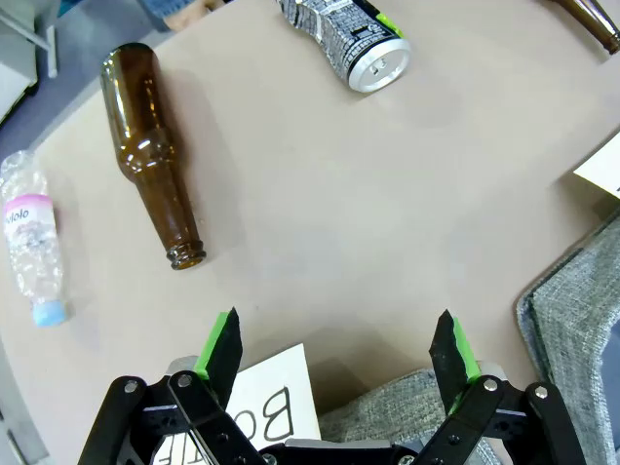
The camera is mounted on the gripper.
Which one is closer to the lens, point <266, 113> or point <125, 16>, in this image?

Point <266, 113>

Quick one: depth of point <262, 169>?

10.1 inches

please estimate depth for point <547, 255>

8.6 inches

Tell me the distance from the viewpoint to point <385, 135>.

9.6 inches

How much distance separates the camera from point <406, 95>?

9.6 inches

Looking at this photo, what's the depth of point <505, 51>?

9.3 inches

